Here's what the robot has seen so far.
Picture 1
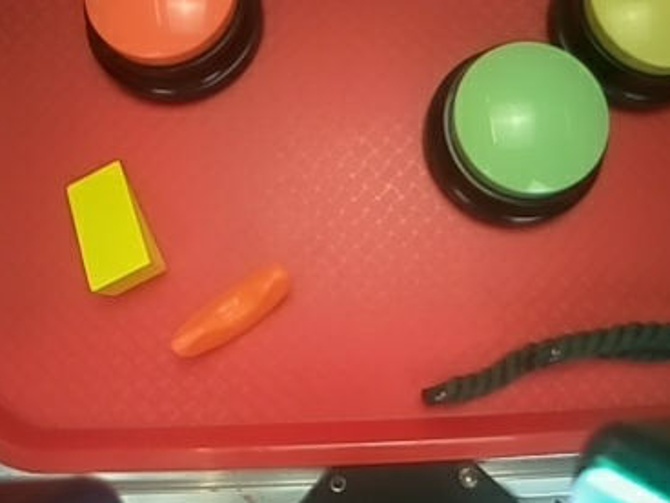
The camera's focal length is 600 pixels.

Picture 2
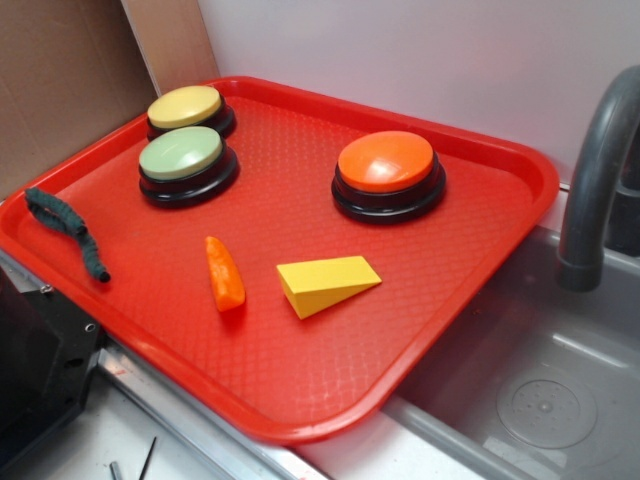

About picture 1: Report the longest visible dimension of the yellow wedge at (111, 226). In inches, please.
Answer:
2.3
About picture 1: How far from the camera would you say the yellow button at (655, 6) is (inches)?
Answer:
10.7
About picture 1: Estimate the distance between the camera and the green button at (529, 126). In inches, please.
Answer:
10.4
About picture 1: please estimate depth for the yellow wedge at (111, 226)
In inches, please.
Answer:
11.1
